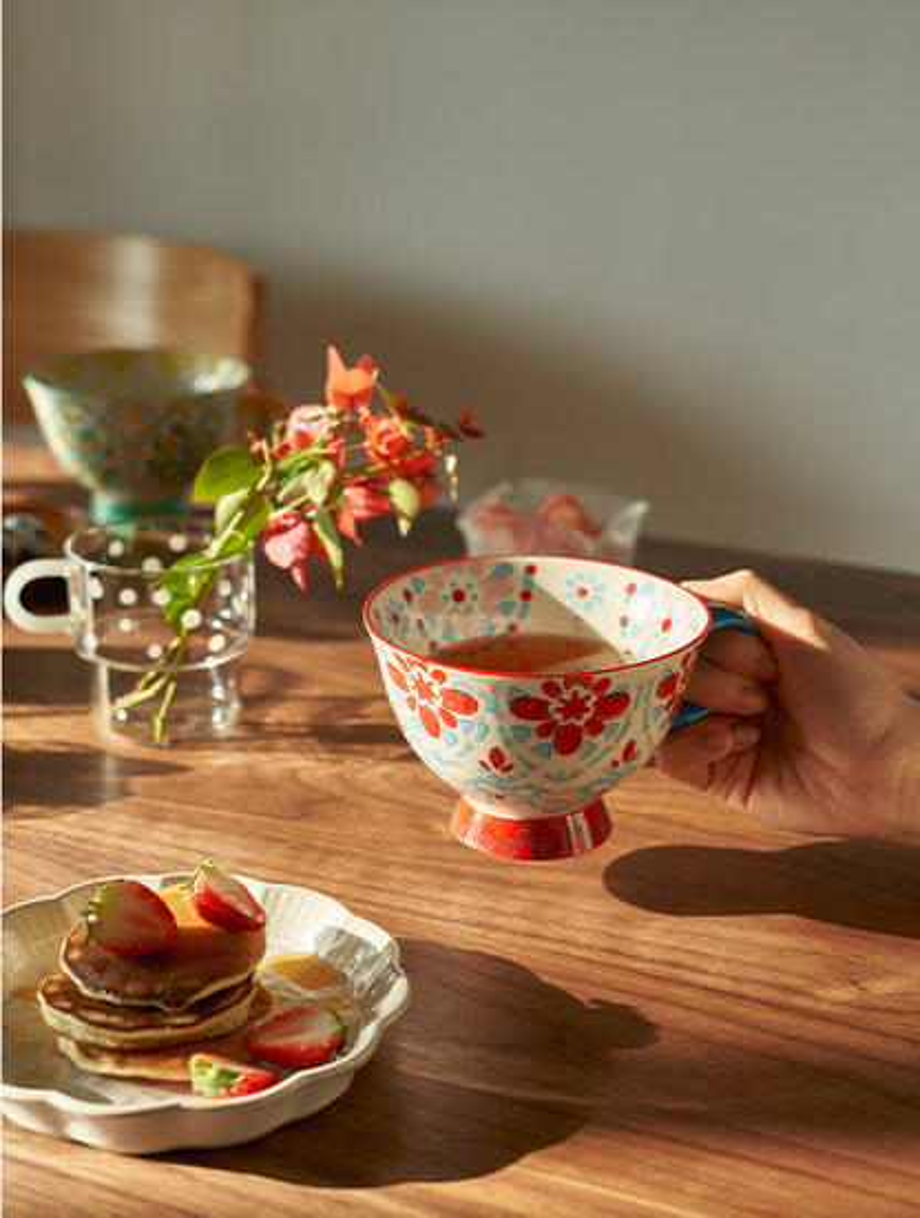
Depth to the teal patterned bowl, please. [millimeters] Return JSON. -> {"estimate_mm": 1046}
Depth to the pancake at pixel (140, 1017), please. [millimeters] Return JSON. -> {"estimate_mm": 640}
Depth to pixel (602, 732), please. [millimeters] Return JSON. -> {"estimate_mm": 724}
Depth to the pink item in package, please. [millimeters] Return JSON. -> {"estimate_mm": 1040}
Depth to the red pedestal foot of mug at pixel (531, 832), please. [millimeters] Return JSON. -> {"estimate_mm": 765}
Depth to the ceramic mug with floral pattern at pixel (538, 688), please. [millimeters] Return JSON. -> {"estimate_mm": 710}
How far back from the lens is the tea inside mug at pixel (534, 653)? [millimeters] Return JSON. -> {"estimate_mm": 805}
